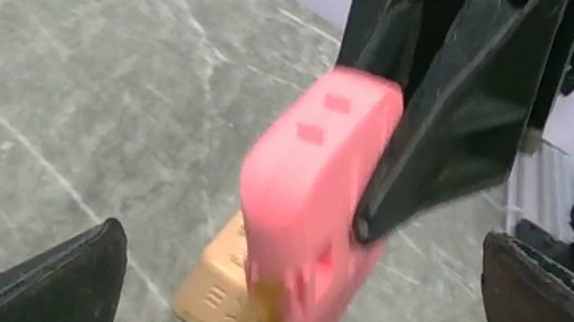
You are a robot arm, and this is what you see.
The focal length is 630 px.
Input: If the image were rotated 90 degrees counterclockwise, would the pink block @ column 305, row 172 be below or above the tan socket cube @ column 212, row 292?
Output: above
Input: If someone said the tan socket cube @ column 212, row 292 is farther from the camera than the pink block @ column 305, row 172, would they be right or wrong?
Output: right
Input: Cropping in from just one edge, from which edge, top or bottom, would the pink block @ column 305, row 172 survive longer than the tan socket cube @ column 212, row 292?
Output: bottom
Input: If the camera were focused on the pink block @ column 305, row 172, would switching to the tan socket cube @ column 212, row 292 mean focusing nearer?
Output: no
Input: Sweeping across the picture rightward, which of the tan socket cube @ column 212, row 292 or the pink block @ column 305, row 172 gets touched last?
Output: the pink block
